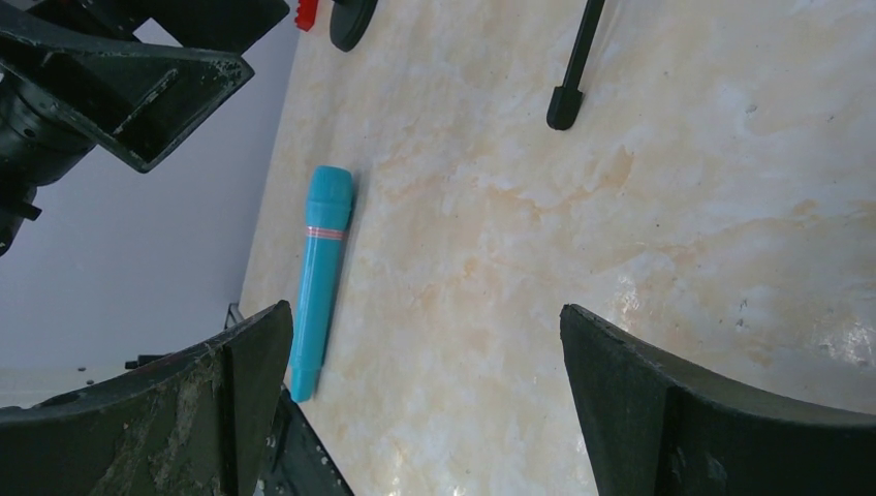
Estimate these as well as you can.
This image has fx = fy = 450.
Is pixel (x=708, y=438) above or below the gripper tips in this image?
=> In the image, pixel (x=708, y=438) is below the gripper tips.
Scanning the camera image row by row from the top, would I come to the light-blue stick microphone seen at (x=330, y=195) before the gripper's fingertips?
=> Yes.
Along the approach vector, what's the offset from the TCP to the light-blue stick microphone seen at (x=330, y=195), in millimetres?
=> 238 mm along the approach axis.
